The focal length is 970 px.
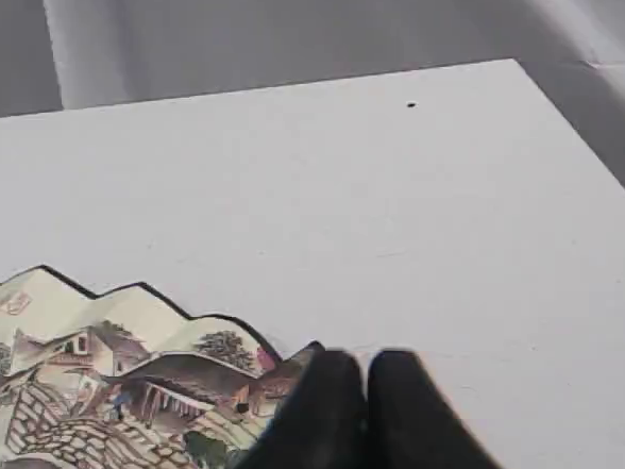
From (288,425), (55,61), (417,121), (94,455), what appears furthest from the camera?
(55,61)

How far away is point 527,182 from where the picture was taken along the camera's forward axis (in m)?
0.538

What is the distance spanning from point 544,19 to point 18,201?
0.739 m

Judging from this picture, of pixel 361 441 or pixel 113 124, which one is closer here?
pixel 361 441

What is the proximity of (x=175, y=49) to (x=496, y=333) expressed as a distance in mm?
794

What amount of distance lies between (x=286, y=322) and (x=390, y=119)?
21.7cm

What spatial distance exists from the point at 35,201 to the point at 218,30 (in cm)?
60.4

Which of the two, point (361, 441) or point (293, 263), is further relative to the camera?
point (293, 263)

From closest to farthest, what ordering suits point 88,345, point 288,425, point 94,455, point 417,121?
point 288,425, point 94,455, point 88,345, point 417,121

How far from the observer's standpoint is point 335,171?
567mm

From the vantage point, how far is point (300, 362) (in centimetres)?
41.7

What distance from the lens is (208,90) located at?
1161mm

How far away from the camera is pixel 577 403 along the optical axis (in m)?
0.388

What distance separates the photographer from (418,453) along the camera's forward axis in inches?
3.45

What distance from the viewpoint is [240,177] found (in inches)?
22.49

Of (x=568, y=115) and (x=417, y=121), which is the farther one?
(x=568, y=115)

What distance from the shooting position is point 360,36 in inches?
44.75

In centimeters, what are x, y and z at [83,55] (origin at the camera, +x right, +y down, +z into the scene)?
(-26.8, -21.0, 113.0)

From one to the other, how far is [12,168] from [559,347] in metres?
0.361

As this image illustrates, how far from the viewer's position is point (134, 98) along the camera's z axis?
116.5 centimetres

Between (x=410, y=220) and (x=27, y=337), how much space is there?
0.202 m

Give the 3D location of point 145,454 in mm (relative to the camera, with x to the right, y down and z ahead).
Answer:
(-62, 81, 363)

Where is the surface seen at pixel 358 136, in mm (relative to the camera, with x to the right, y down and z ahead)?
(29, -62, 604)
